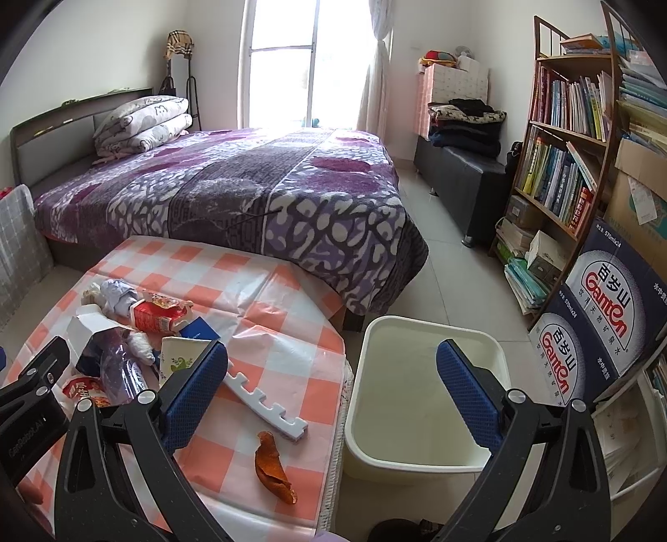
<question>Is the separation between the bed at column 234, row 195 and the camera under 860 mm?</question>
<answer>yep</answer>
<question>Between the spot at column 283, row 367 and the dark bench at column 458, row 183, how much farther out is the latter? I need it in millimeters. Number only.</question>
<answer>863</answer>
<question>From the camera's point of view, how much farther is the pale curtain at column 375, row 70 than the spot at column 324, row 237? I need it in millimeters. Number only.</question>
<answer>1226</answer>
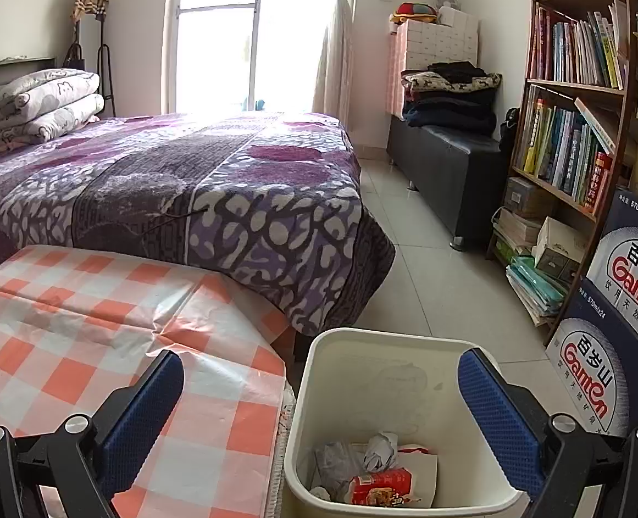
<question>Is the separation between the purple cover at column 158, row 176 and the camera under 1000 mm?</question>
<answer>yep</answer>
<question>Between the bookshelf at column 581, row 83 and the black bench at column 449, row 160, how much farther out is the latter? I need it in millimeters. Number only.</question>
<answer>600</answer>
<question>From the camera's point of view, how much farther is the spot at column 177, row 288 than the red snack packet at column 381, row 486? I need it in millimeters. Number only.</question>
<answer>100</answer>
